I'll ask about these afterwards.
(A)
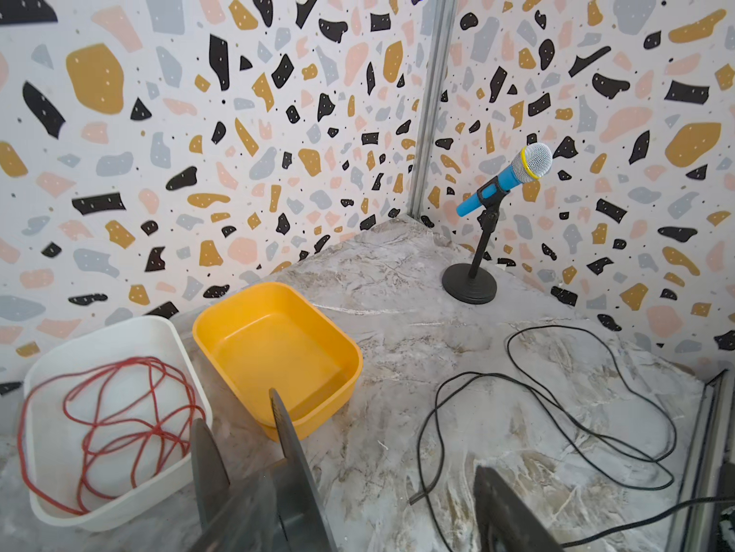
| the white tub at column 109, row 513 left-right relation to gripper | Left. |
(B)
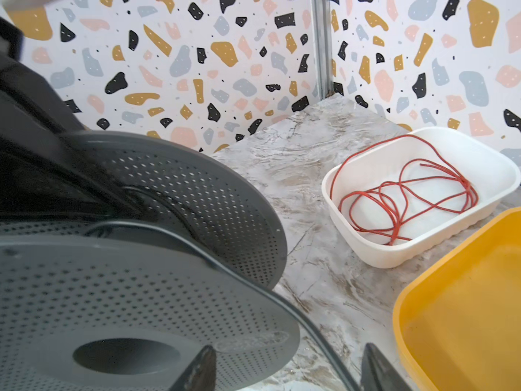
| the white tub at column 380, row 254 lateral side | Right. |
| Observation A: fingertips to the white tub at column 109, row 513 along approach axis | 0.140 metres. |
